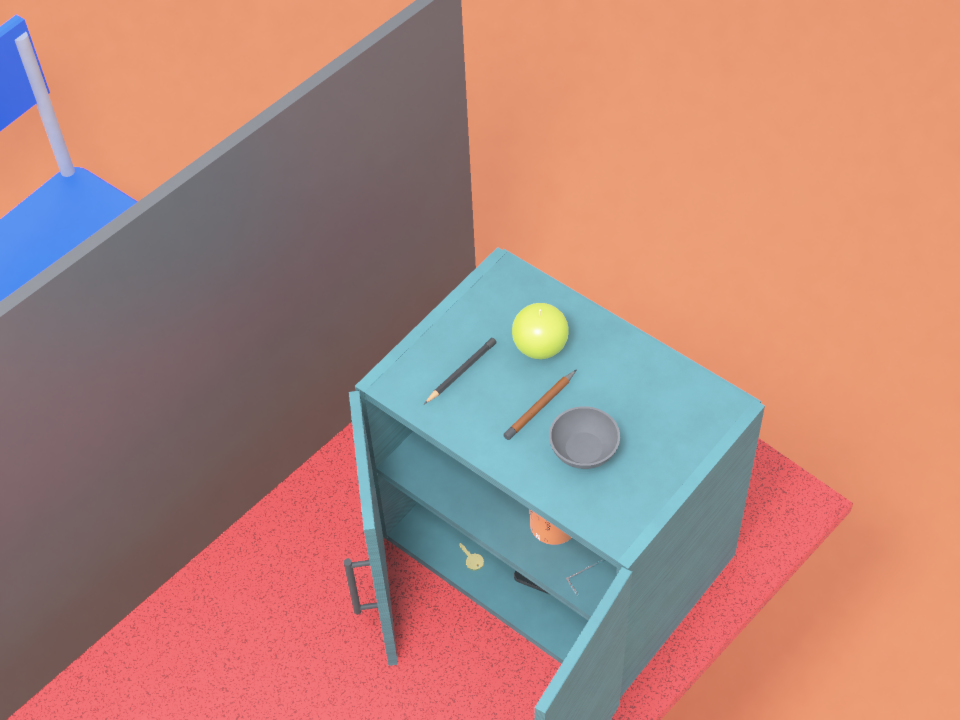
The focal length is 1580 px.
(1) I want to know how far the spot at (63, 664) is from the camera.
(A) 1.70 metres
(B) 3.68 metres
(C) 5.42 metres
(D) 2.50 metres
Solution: D
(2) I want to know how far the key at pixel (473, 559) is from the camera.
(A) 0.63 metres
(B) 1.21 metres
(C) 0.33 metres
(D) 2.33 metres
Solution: D
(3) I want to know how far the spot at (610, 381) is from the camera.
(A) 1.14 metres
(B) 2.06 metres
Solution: B
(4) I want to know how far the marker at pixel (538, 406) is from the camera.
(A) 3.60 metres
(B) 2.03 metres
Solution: B
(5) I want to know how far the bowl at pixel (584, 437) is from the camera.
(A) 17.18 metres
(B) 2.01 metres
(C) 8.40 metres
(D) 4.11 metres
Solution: B
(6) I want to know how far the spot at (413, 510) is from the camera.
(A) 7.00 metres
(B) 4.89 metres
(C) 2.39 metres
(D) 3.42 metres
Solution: C
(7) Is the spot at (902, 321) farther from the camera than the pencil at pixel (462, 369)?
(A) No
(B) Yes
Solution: B
